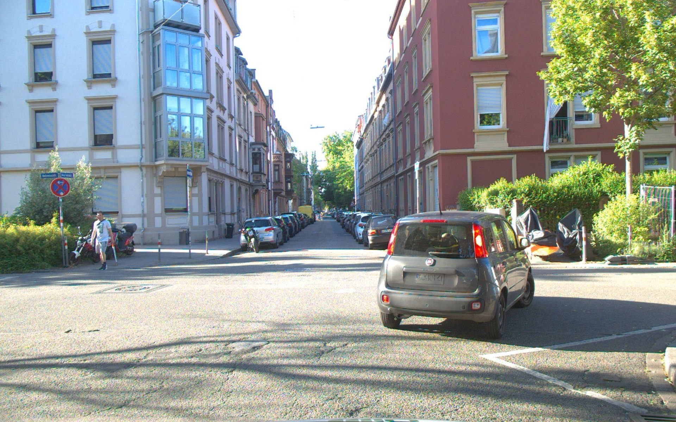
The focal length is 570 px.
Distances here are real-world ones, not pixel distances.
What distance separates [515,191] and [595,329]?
1511 centimetres

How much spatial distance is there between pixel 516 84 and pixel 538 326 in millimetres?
20380

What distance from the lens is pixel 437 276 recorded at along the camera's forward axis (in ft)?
22.8

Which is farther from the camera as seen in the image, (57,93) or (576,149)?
(57,93)

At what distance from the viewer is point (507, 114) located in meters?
26.2

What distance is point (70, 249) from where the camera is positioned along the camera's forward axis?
19.4 m

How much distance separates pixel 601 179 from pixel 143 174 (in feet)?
68.9

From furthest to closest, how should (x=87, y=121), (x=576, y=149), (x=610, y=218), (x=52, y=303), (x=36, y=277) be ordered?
(x=87, y=121)
(x=576, y=149)
(x=610, y=218)
(x=36, y=277)
(x=52, y=303)

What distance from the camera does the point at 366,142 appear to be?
75943 mm

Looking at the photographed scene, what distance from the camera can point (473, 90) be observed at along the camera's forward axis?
26.4m

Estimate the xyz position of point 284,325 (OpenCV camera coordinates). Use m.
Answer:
(-0.80, 1.53, 7.73)

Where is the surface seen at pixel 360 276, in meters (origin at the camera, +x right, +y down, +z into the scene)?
(0.39, 1.51, 13.09)

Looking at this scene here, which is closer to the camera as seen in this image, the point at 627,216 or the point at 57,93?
the point at 627,216

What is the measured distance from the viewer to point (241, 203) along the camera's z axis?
145ft

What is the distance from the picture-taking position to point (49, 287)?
41.9 feet

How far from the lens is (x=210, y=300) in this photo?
33.0ft

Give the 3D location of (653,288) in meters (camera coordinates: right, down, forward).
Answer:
(5.74, 1.43, 10.52)

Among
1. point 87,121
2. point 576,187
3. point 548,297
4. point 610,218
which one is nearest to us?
point 548,297

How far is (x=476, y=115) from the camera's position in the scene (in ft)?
86.3

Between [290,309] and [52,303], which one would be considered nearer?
[290,309]

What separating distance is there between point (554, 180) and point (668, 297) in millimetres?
14503

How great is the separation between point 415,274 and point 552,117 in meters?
21.1

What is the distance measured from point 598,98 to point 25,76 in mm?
27208
